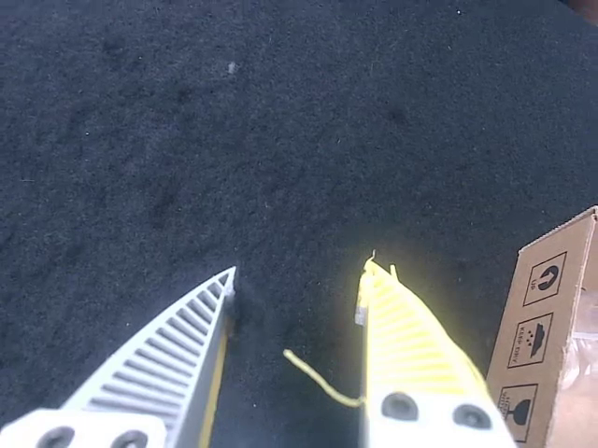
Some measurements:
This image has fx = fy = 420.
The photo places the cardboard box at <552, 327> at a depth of 17 centimeters.
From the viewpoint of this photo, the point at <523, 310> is 20 centimeters away.
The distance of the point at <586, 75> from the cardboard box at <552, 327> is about 21 centimeters.
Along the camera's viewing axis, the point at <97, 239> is 20 centimeters out.
